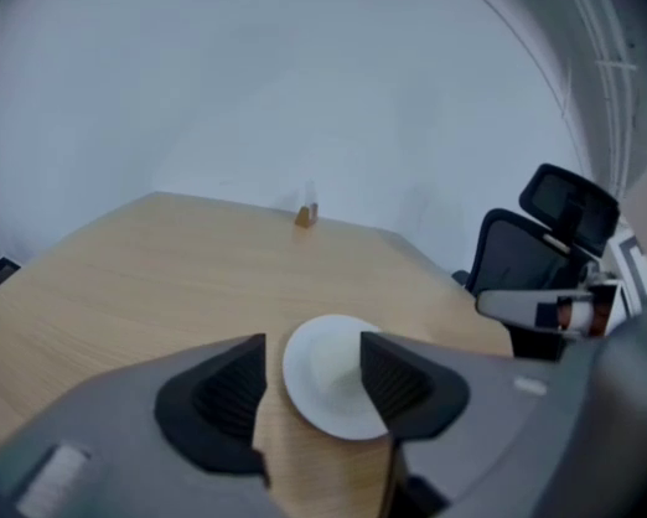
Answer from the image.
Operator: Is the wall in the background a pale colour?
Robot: Yes, the wall is pale.
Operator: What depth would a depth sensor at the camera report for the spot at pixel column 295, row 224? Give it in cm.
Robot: around 53.8cm
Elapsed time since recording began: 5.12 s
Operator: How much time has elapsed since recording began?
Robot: 5.12 s
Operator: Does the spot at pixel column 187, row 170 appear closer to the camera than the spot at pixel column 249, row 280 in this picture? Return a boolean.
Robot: false
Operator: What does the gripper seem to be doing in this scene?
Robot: Handling something over a dish
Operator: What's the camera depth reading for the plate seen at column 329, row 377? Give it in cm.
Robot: around 18.9cm
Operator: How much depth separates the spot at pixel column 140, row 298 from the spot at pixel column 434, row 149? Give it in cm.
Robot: around 44.6cm
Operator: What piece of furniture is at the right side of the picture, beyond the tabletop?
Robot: A black office chair
